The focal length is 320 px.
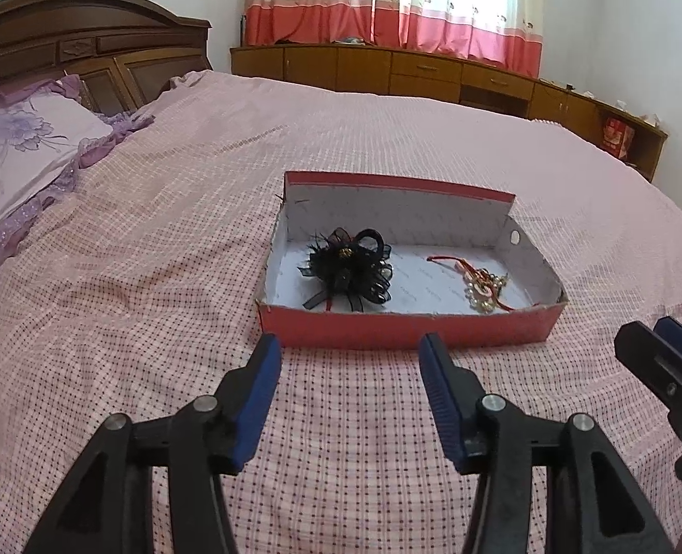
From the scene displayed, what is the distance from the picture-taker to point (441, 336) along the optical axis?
0.240m

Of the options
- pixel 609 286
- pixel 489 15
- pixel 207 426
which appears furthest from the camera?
pixel 489 15

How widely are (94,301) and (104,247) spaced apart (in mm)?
97

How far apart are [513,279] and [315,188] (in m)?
0.253

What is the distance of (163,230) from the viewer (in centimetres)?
36.1

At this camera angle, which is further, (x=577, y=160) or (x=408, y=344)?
(x=577, y=160)

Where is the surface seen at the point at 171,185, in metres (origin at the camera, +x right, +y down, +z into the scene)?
(-0.284, -0.150, 0.460)

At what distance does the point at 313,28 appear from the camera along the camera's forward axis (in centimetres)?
180.5

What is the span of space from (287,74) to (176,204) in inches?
77.38

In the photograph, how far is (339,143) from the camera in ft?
2.110

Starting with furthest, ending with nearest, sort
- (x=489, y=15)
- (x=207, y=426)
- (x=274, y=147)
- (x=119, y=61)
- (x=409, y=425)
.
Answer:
(x=489, y=15) → (x=119, y=61) → (x=274, y=147) → (x=409, y=425) → (x=207, y=426)

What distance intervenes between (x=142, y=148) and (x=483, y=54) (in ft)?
8.604

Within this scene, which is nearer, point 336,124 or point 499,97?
point 336,124

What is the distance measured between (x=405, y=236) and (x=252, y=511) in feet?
1.071

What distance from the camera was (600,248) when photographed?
381 millimetres

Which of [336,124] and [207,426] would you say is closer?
[207,426]

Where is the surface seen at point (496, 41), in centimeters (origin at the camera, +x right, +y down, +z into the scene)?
(128.1, -193.1, 184.6)

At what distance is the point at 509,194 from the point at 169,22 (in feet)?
5.242

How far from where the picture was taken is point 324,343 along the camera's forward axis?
0.806ft

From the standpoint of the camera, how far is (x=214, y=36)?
1.487 m

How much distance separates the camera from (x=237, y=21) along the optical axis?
1693mm

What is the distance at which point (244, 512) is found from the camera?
0.469 ft

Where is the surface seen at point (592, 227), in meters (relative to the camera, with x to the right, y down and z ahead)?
(0.450, -0.085, 0.434)
